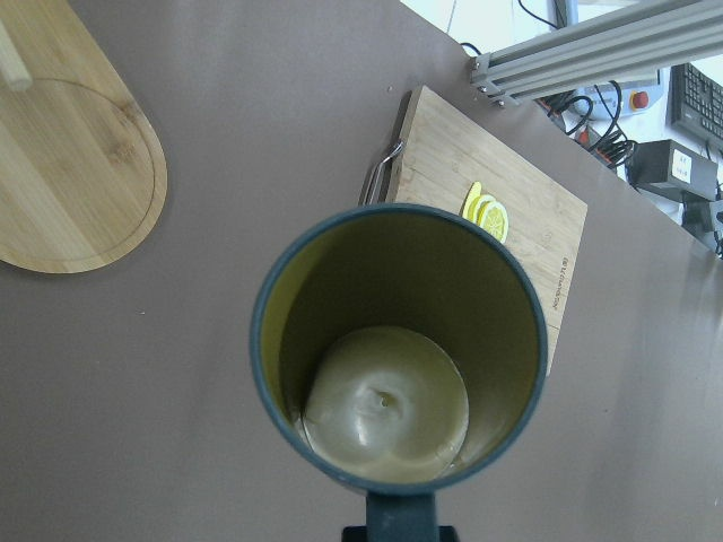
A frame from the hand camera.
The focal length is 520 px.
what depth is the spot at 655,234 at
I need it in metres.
The camera is 0.867 m from the spot at 655,234.

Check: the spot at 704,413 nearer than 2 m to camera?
yep

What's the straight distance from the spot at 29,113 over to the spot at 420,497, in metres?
~0.343 m

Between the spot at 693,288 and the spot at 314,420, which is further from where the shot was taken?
Farther: the spot at 693,288

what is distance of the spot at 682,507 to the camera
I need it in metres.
The spot at 682,507 sits about 1.001 m away.

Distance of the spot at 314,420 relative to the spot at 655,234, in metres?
It's about 0.851 m.

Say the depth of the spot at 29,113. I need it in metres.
I'd say 0.335 m.

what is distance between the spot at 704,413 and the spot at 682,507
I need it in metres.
It comes to 0.186 m.

